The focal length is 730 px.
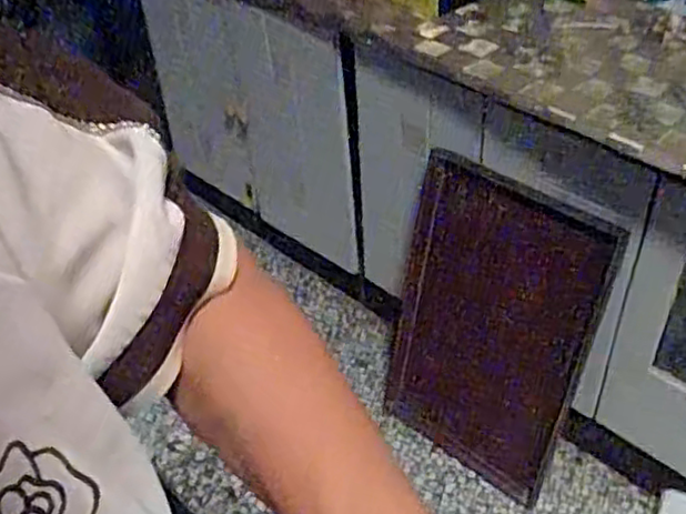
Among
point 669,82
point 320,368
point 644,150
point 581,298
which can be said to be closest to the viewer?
point 320,368

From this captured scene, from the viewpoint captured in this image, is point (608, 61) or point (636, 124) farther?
point (608, 61)

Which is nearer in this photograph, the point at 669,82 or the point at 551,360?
the point at 669,82

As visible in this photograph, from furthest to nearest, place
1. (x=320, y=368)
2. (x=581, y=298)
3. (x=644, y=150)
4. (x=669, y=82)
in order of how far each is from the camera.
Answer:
(x=581, y=298) > (x=669, y=82) > (x=644, y=150) > (x=320, y=368)

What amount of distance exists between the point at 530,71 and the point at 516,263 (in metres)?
0.326

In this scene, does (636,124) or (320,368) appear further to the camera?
(636,124)

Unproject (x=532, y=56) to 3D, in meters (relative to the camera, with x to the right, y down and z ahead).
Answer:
(0.304, -0.322, 1.153)

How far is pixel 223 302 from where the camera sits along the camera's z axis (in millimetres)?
303

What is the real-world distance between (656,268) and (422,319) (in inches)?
18.73

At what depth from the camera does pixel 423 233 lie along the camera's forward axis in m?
1.357

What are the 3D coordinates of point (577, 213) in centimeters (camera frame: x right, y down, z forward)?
(36.7, -6.8, 111.5)

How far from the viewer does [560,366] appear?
1292 mm

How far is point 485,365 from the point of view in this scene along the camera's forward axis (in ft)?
4.454

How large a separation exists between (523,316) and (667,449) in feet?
1.120

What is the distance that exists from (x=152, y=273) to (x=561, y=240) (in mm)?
989

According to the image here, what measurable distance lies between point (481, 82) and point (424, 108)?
0.125 meters

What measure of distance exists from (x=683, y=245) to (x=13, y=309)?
3.162ft

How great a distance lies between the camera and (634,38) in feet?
3.940

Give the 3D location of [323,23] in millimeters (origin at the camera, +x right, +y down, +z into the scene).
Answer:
(-34, -424, 1333)

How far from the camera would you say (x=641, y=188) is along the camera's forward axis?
994mm

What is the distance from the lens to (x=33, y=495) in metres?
0.223

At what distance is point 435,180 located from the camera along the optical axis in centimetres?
128.3

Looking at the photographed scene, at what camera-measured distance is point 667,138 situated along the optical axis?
0.984 metres
